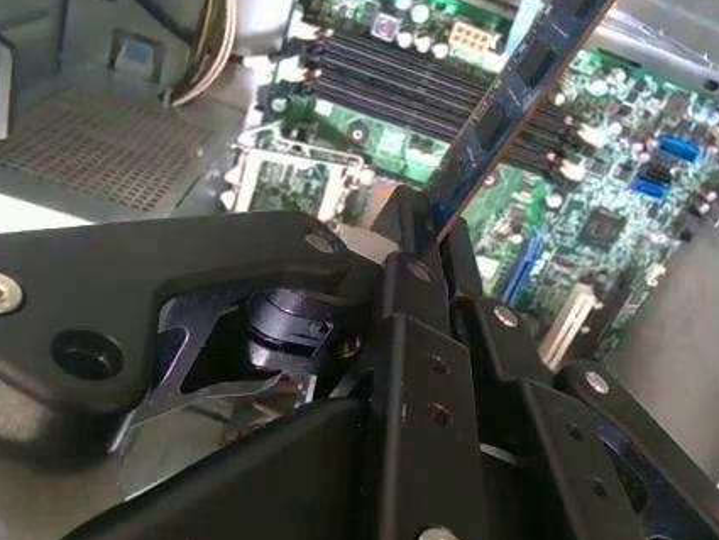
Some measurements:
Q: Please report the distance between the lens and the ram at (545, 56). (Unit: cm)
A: 13.3 centimetres
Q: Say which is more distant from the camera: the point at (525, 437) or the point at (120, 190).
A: the point at (120, 190)
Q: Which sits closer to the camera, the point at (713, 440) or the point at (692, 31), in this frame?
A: the point at (692, 31)
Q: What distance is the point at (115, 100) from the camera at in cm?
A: 32.2 centimetres
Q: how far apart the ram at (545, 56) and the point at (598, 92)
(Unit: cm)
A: 21.3 centimetres
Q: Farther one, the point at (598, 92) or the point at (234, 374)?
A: the point at (598, 92)
